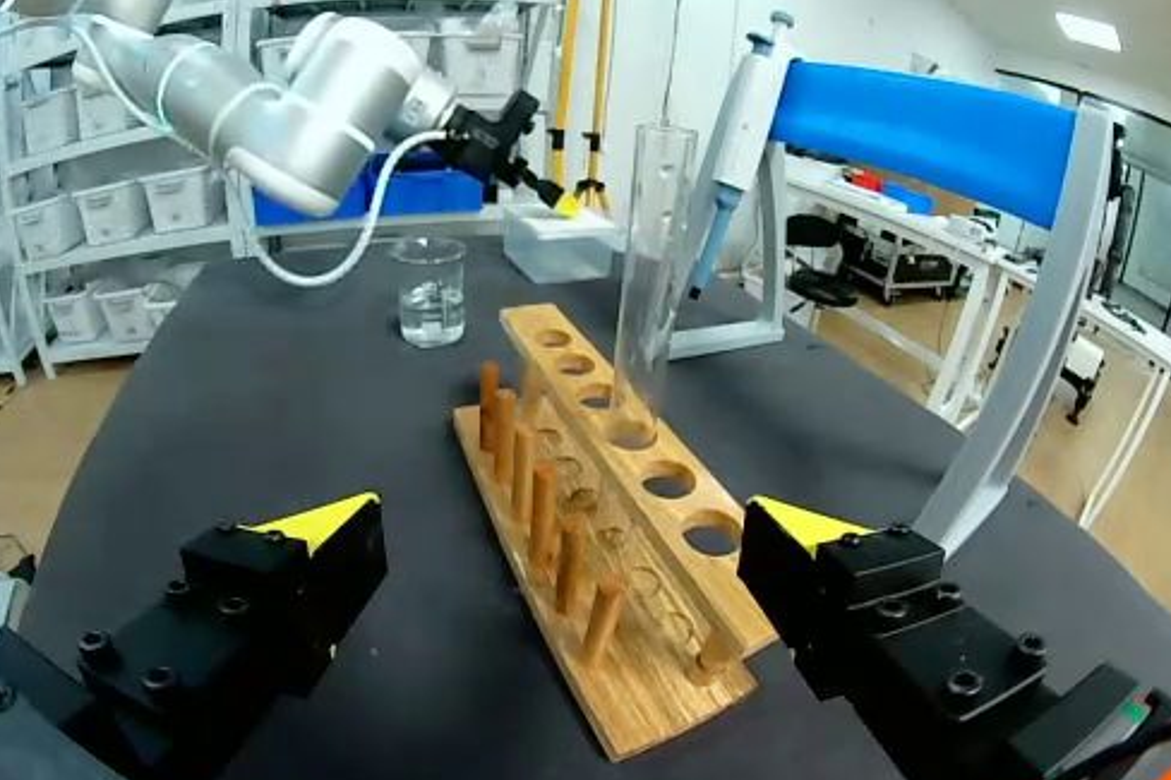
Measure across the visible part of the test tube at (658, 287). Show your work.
Real size ≈ 2.3 cm
Edges: (621, 284), (683, 290)
Size in pixels = √((683 - 621)² + (290 - 284)²) = 62 px
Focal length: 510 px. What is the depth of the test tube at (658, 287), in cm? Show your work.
Distance = focal length · real size / size in pixels = 510 · 2.3 / 62 = 18.9 cm
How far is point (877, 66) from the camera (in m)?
2.93
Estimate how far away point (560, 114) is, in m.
1.70
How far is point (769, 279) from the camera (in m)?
0.47
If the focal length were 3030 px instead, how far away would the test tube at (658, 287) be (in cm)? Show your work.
Distance = focal length · real size / size in pixels = 3030 · 2.3 / 62 = 112.4 cm
